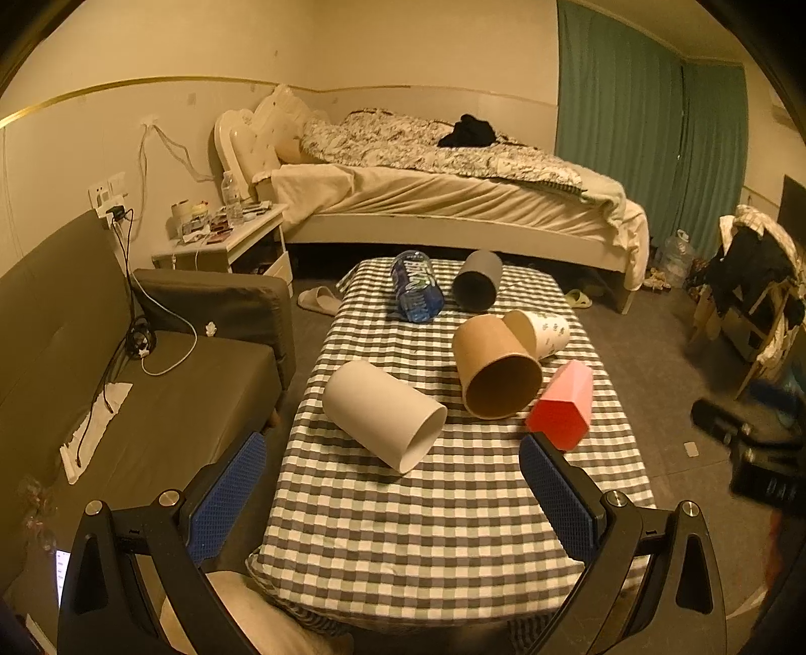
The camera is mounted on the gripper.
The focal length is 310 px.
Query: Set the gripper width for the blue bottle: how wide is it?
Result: 5.9 centimetres
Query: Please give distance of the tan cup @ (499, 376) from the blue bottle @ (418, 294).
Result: 16.0 centimetres
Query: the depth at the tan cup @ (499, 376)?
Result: 33.5 centimetres
